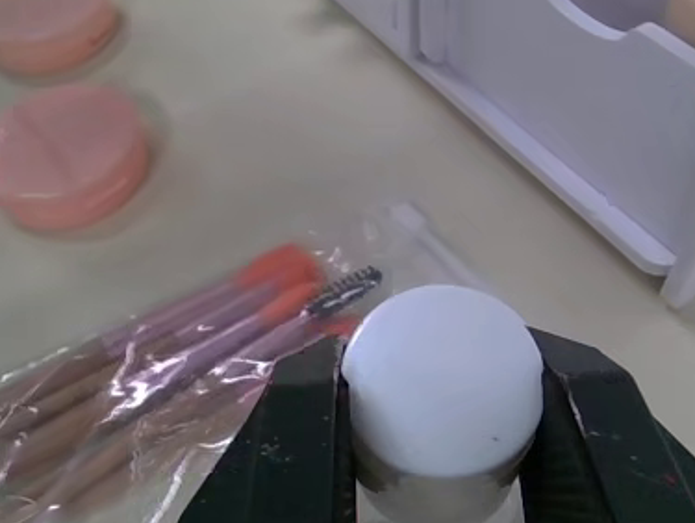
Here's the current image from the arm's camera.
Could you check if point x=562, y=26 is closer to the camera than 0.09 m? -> Nope
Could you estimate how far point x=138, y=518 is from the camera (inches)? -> 6.8 in
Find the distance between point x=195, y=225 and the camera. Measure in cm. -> 22.8 cm
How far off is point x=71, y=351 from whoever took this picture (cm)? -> 20.2 cm
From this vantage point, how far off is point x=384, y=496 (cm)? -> 8.1 cm
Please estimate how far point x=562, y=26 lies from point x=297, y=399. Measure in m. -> 0.146 m
